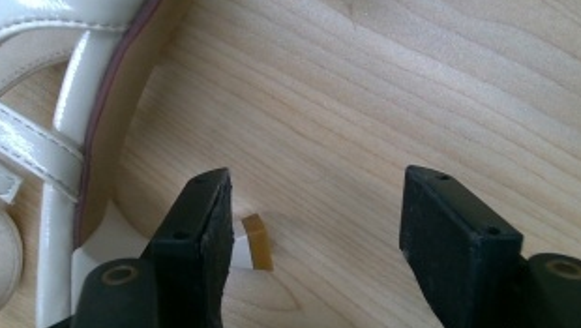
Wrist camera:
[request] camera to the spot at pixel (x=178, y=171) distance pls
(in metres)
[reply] 0.147 metres
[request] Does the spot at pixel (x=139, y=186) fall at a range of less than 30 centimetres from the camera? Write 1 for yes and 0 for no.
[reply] 1
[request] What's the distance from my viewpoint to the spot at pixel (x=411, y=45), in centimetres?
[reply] 14.7 centimetres
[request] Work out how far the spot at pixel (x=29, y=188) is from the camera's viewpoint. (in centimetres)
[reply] 14.5 centimetres
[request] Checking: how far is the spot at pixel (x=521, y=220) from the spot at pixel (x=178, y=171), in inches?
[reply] 5.0 inches
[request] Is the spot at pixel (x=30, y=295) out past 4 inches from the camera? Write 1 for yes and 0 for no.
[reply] 1
